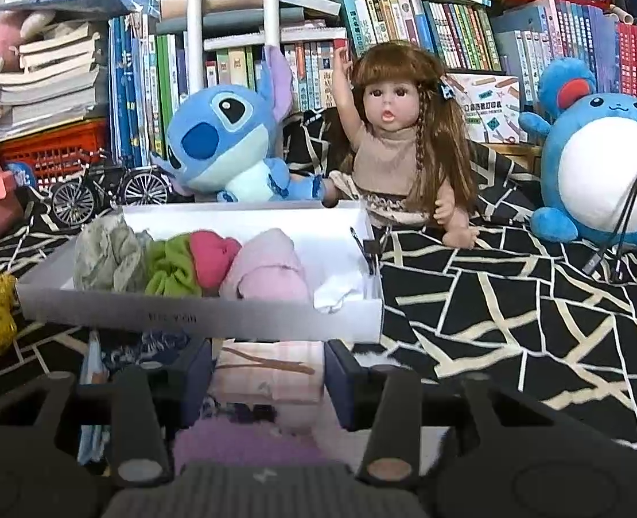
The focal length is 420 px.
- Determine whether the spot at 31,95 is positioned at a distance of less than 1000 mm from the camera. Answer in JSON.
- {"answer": true}
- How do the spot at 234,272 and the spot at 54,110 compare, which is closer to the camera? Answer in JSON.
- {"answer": "spot at 234,272"}
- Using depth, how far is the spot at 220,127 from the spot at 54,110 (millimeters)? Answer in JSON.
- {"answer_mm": 295}
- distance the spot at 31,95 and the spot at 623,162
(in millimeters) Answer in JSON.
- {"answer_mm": 796}
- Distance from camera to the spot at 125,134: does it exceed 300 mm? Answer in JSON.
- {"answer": true}
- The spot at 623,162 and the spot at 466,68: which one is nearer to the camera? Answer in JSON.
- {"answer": "spot at 623,162"}
